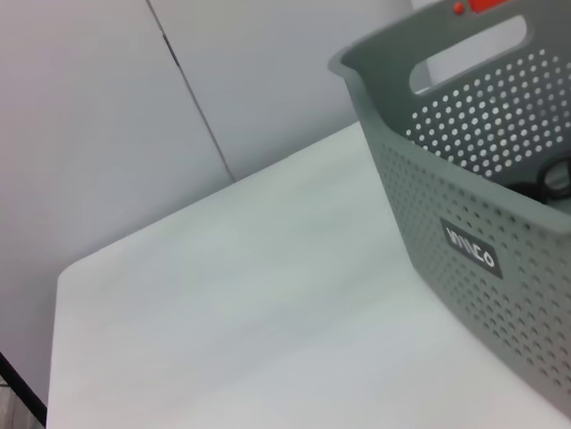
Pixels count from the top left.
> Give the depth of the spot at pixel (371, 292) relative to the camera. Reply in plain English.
0.507 meters, roughly.
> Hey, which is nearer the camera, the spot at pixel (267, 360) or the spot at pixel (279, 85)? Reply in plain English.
The spot at pixel (267, 360) is closer to the camera.
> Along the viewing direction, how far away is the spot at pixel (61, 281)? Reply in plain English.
0.772 meters from the camera.
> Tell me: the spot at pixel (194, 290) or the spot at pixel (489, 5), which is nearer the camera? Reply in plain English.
Going with the spot at pixel (489, 5).
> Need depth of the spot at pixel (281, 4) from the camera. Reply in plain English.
That's 0.795 meters.
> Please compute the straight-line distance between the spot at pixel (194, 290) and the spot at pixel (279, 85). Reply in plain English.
~0.343 meters
